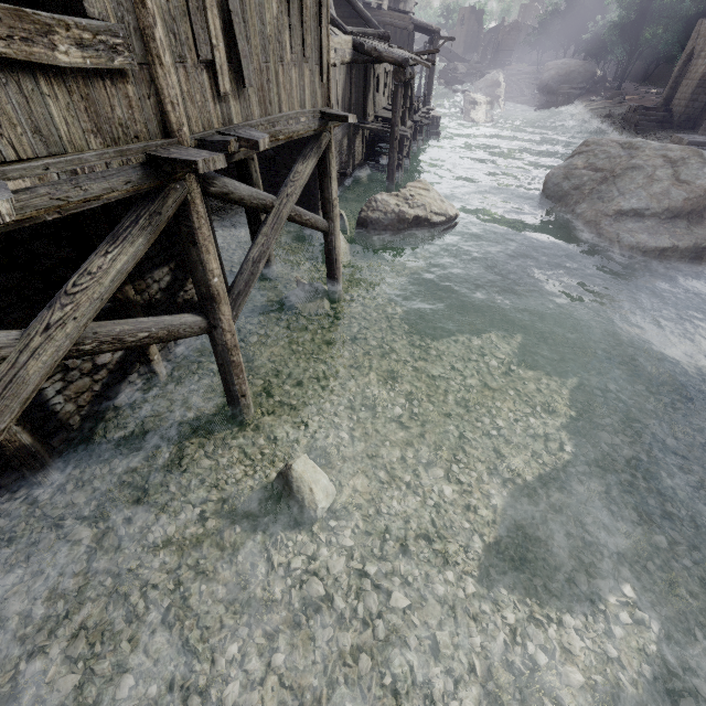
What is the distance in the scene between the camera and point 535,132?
1273 inches

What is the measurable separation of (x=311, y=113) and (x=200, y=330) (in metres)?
4.74

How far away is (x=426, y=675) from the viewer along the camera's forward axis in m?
4.27

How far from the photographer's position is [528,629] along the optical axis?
463 cm

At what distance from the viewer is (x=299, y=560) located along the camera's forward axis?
5.06 meters

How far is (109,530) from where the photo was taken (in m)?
5.21

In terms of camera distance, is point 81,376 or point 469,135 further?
point 469,135

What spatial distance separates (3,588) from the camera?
456 cm

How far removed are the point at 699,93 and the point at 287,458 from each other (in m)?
39.6

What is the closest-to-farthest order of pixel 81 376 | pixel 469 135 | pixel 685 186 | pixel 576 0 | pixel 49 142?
pixel 49 142
pixel 81 376
pixel 685 186
pixel 469 135
pixel 576 0

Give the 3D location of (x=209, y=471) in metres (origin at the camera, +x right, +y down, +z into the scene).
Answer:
(-2.46, 2.03, 6.04)

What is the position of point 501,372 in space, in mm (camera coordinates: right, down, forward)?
(3566, 464, 8484)

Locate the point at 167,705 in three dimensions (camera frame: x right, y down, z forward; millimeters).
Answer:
(-2060, 3906, 3912)

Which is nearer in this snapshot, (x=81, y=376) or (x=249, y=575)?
(x=249, y=575)

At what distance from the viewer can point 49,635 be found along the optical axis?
426cm

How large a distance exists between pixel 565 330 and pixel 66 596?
11.7 metres

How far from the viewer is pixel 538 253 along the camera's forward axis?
13.7m

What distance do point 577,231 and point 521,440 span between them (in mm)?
11259

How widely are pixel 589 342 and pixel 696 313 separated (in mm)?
4201

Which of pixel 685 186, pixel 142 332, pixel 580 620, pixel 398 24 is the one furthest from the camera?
pixel 398 24

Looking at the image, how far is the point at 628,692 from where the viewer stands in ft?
13.9

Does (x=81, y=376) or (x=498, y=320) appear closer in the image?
(x=81, y=376)

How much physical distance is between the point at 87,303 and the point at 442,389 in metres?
6.57
